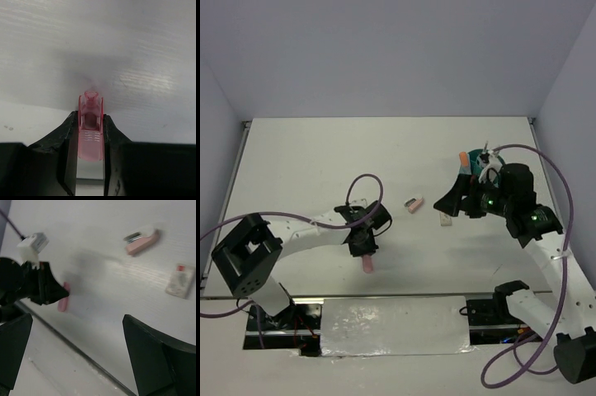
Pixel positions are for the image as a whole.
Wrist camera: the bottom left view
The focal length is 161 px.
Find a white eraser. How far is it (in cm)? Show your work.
Position in the image: (181, 281)
Edges: (174, 296), (187, 265)
Size in pixels = sqrt((187 - 174)^2 + (296 - 265)^2) = 34 px
Physical size: about 5.5 cm
Depth = focal length * physical size / size in pixels = 161 * 5.5 / 34 = 26.0 cm
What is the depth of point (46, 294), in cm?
36.3
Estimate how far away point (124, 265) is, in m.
0.349
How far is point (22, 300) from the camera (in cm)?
60.4
